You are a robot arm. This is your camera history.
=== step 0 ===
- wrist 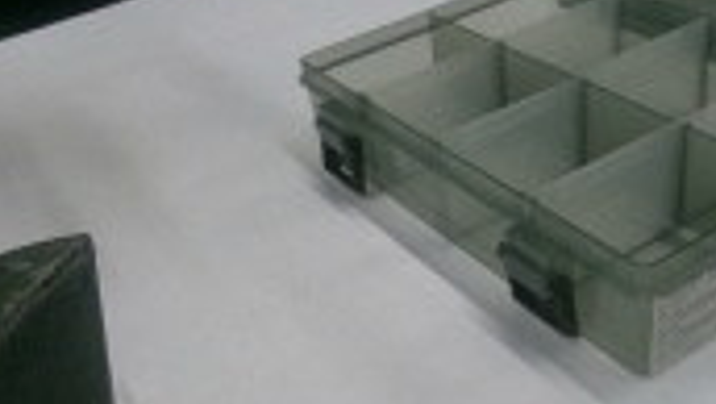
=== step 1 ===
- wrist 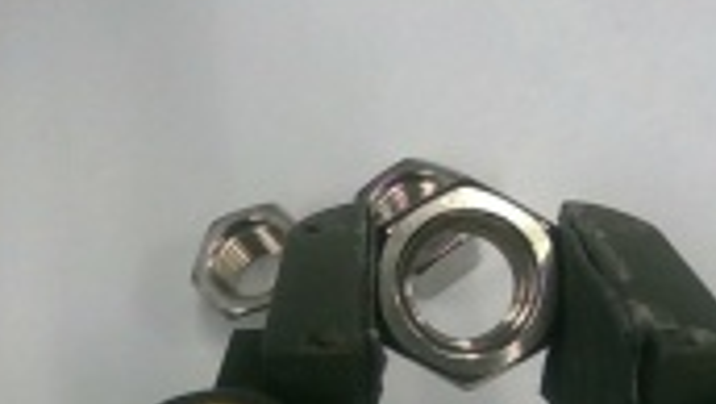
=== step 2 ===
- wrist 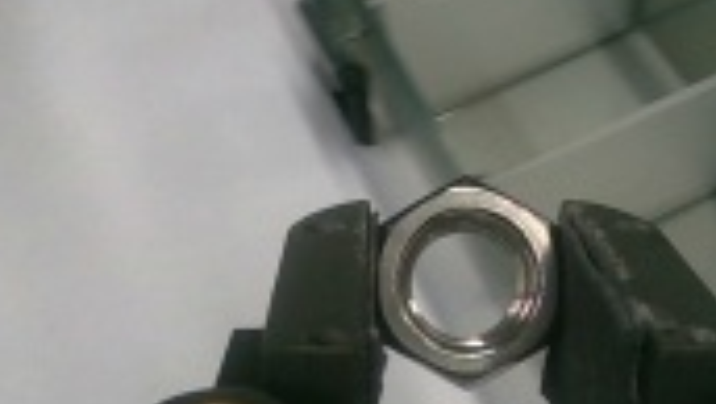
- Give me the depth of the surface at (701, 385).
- Roughly 0.069 m.
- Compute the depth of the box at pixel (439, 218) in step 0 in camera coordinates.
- About 0.321 m from the camera.
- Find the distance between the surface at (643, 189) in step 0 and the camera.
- About 0.286 m.
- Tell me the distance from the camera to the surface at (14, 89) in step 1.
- Roughly 0.208 m.
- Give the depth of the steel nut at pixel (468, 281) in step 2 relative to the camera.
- 0.191 m, roughly.
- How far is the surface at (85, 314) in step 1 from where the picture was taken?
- I'd estimate 0.177 m.
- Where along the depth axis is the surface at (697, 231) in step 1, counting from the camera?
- The surface at (697, 231) in step 1 sits about 0.158 m away.
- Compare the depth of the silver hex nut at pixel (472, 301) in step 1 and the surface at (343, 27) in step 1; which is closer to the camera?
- The closer one is the silver hex nut at pixel (472, 301) in step 1.
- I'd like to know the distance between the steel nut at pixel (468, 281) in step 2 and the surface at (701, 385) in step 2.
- Estimated: 0.122 m.
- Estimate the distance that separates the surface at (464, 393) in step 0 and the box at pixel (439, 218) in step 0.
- I get 0.082 m.
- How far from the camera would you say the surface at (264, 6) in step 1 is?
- Maybe 0.204 m.
